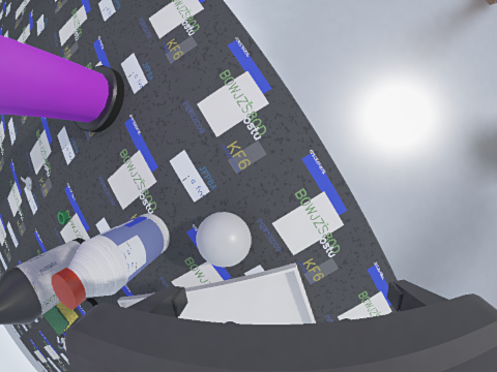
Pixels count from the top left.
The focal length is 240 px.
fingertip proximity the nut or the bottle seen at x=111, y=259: bottle
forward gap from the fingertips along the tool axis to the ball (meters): 0.097
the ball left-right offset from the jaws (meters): 0.056 to the left
